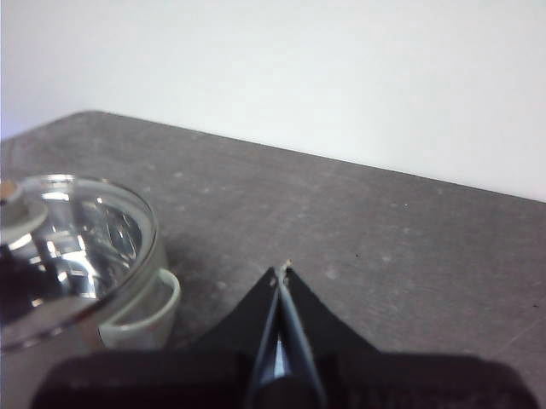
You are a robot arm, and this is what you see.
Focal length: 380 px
The nearer to the camera, of pixel (6, 117) and pixel (439, 107), is pixel (439, 107).
In this photo, of pixel (40, 267) and pixel (508, 187), the one closer to the camera is pixel (40, 267).
Comparing how far pixel (326, 390) and pixel (129, 211) are from the camera, the farther is pixel (129, 211).
